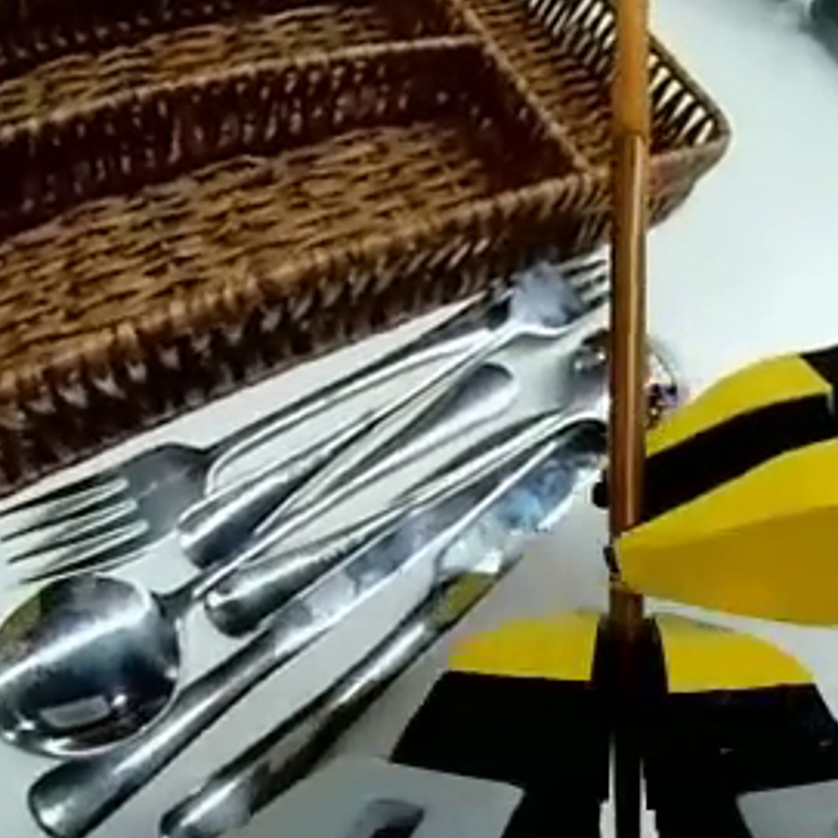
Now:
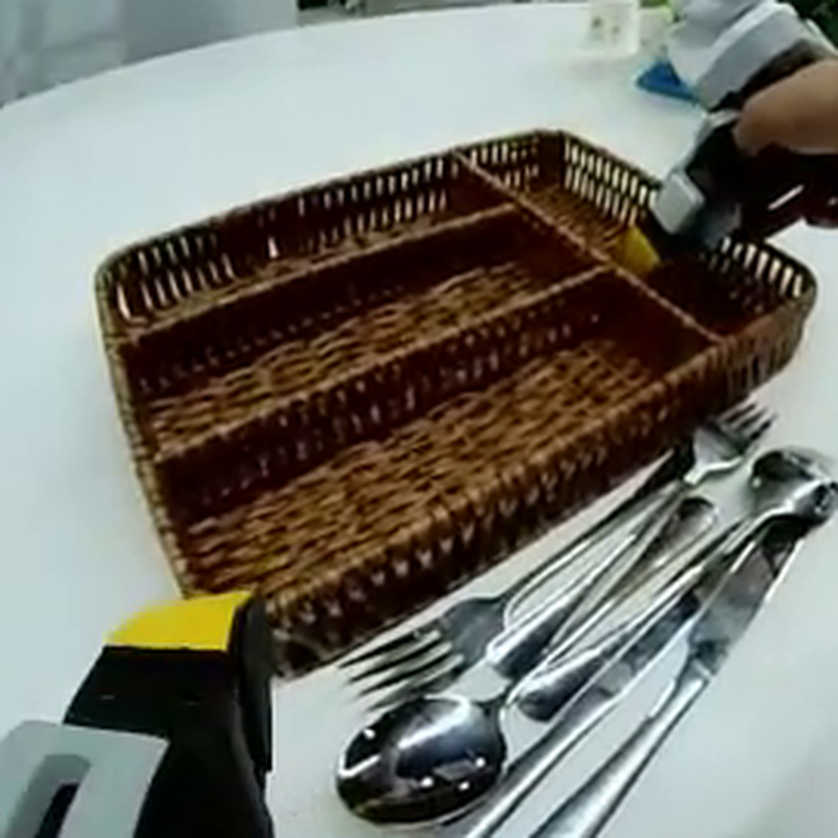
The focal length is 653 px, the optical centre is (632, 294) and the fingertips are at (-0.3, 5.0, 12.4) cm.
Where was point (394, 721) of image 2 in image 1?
[47, 611]
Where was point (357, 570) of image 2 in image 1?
[37, 377]
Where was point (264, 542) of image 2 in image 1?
out of view
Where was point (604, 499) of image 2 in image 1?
[374, 340]
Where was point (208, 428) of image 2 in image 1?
out of view
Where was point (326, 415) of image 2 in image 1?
[61, 153]
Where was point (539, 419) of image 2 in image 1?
[330, 208]
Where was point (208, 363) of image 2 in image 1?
out of view
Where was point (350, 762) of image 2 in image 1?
out of view
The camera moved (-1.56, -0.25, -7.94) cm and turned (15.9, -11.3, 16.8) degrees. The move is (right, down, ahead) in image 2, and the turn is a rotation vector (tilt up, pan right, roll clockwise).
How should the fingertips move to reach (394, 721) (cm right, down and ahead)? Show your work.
Same point in image 1: (47, 611)
Lens distortion: too large to triangulate
Depth ≈ 16.7 cm
Right of the camera ≈ -7.6 cm
Down from the camera ≈ 13.7 cm
From the fingertips = (right, down, depth) − fingertips = (-7.6, 13.7, 16.7) − (-0.3, 5.0, 12.4) = (-7.3, 8.7, 4.3) cm
Between the fingers? no
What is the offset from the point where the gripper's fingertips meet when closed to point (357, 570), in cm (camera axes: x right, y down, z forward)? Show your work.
Same point in image 1: (37, 377)
Lens distortion: too large to triangulate
Depth ≈ 18.2 cm
Right of the camera ≈ -8.8 cm
Down from the camera ≈ 8.8 cm
From the fingertips = (right, down, depth) − fingertips = (-8.8, 8.8, 18.2) − (-0.3, 5.0, 12.4) = (-8.5, 3.8, 5.8) cm
Between the fingers? no
